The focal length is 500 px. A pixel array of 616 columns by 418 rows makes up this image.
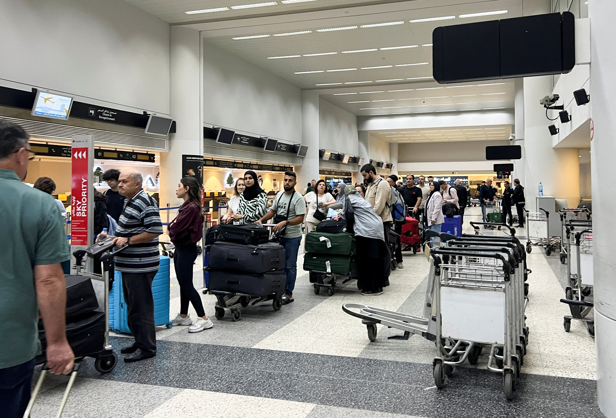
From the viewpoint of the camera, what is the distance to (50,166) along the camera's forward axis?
35.4 ft

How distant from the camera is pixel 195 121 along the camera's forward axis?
13.5 m

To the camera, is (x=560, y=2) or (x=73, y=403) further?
(x=560, y=2)

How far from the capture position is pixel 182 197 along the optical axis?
16.9ft

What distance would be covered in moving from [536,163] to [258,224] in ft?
36.8

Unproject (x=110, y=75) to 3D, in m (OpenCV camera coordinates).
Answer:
(-4.55, -3.08, 11.44)

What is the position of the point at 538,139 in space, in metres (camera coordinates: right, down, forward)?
(6.57, -1.98, 14.20)

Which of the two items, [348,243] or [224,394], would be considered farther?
[348,243]

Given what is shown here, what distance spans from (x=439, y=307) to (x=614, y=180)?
137 cm

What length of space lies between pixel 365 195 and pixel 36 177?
23.7 ft

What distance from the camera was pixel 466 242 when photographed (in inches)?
163

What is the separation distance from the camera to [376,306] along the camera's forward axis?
19.6 ft

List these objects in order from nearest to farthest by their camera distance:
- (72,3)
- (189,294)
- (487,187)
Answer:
(189,294) → (72,3) → (487,187)

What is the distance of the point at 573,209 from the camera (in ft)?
32.8

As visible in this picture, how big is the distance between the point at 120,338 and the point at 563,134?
10519 millimetres

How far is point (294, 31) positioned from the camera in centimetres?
1409

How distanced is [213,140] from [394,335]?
12.0m

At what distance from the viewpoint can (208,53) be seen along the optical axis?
15422mm

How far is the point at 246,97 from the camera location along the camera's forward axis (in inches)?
693

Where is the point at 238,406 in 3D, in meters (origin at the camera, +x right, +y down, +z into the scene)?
(-0.45, 1.28, 3.21)

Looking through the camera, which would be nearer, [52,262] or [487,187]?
[52,262]

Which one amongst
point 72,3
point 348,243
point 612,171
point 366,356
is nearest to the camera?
point 612,171

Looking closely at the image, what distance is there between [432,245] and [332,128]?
22.0 meters
